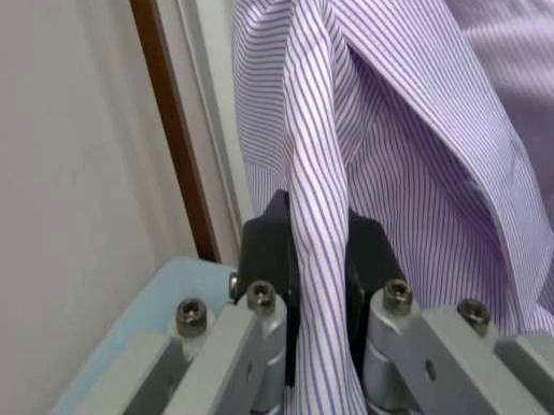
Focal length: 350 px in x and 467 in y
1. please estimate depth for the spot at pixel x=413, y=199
Estimated at 17.4 centimetres.
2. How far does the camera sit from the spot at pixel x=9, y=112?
Roughly 47.4 centimetres.
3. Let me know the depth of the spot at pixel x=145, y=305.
Looks like 61.9 centimetres.
